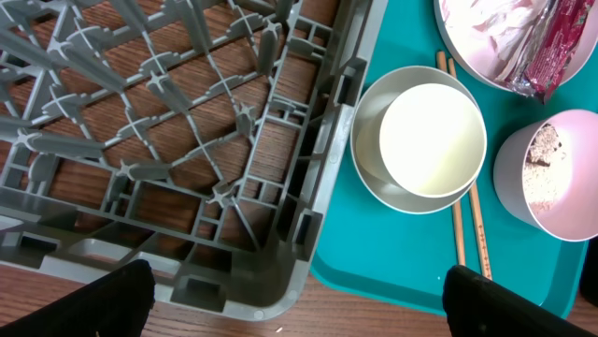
If you guide a person sharing the camera's view toward the small white bowl at x=407, y=78 by clock directions, with 12 straight ahead, is it closer to 3 o'clock or 9 o'clock?
Answer:
3 o'clock
Mirror this picture across its vertical midline: is the pink bowl at x=570, y=221 now right or left of centre?
Answer:
left
Would cropping away the right half of the photo leave the part of the small white bowl at x=407, y=78 in it?
Answer:
no
